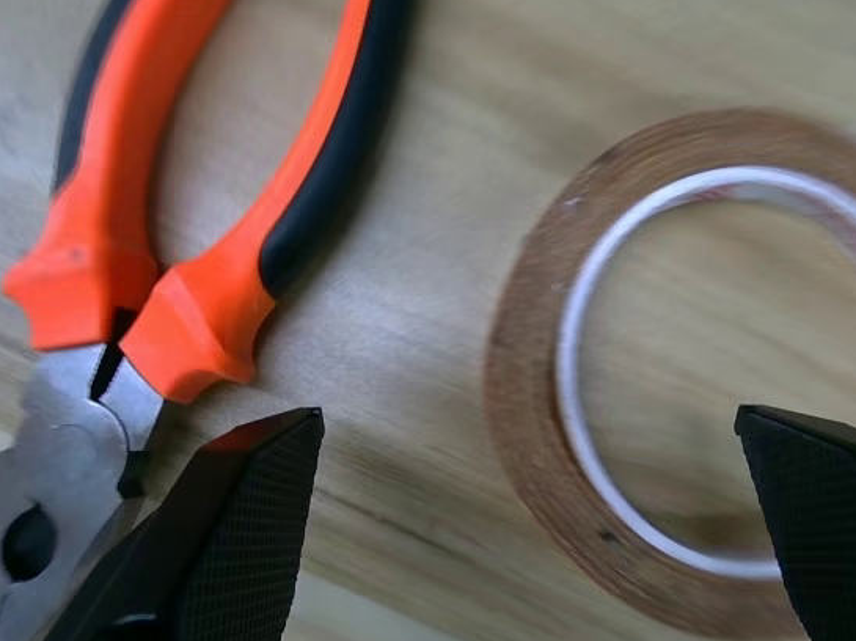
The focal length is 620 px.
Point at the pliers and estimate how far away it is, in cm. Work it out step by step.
Position in the image: (132, 341)
Endpoints: (16, 264), (252, 347)
Size in the image = sqrt((252 - 16)**2 + (347 - 264)**2) = 250 px
True size ~ 4.1 cm
Depth = focal length * true size / size in the image = 620 * 4.1 / 250 = 10.2 cm
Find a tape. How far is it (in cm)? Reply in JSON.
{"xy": [746, 156], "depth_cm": 13.3}
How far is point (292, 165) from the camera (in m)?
0.111
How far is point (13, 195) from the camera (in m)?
0.122
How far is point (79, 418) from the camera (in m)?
0.105
